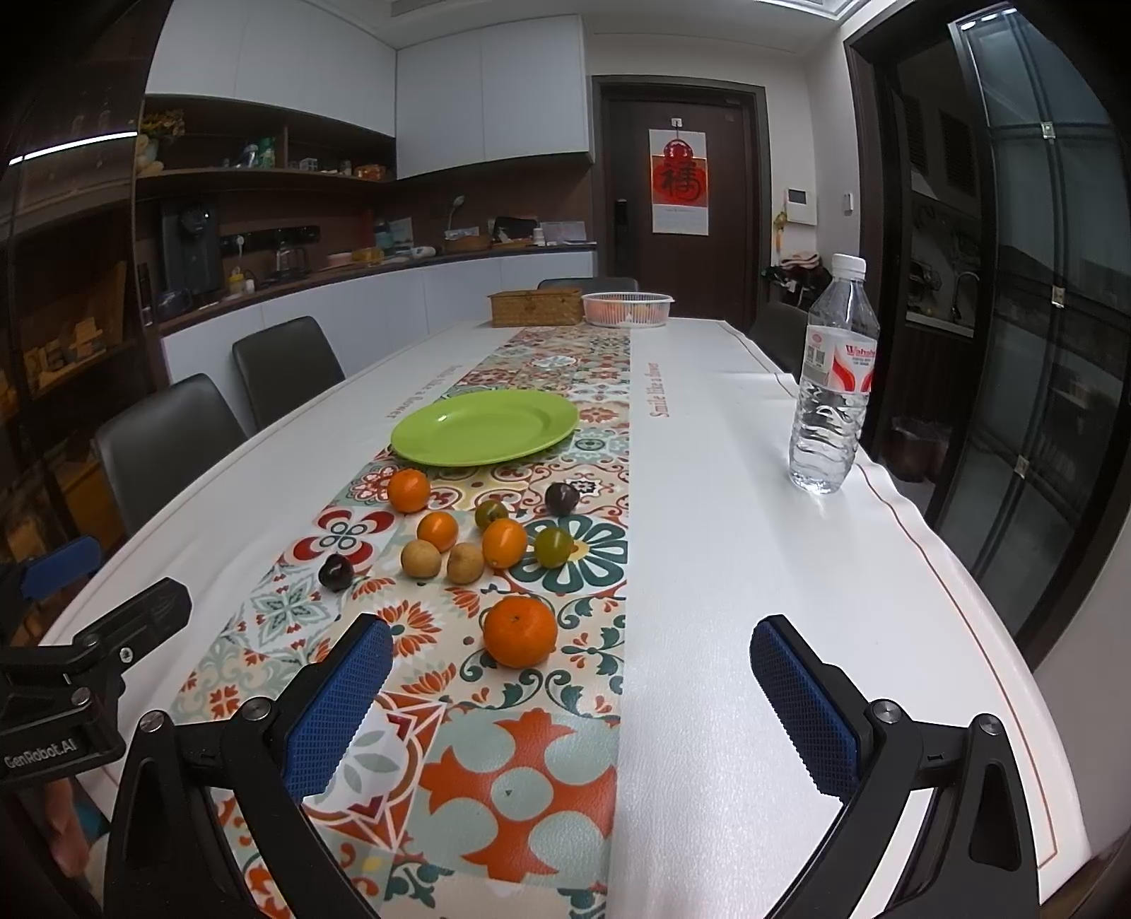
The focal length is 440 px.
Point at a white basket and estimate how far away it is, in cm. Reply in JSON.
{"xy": [622, 307], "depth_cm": 110.1}
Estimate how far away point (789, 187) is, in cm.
176.7
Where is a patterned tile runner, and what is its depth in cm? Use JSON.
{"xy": [469, 799], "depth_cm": 16.0}
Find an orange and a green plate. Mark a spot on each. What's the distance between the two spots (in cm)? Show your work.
Orange: at (520, 630), depth ≈ 21.8 cm
Green plate: at (493, 425), depth ≈ 52.3 cm
Difference across the image ≈ 16.4 cm
Depth difference = 52.3 − 21.8 = 30.5 cm
Total distance = √(difference across the image² + depth difference²) = √(16.4² + 30.5²) = 34.6 cm
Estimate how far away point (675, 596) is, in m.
0.275
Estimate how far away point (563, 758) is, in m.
0.181
